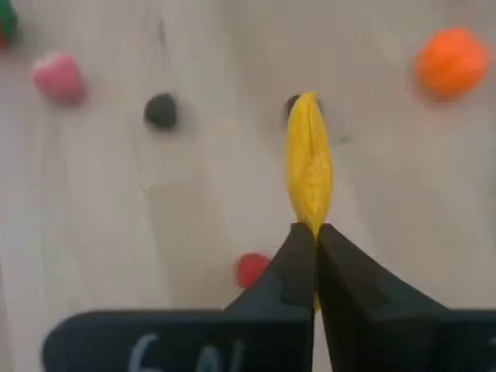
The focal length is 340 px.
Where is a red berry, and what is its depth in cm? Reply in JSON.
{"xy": [252, 261], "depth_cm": 22.0}
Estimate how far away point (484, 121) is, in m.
0.28
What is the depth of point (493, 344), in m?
0.04
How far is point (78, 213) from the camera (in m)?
0.23
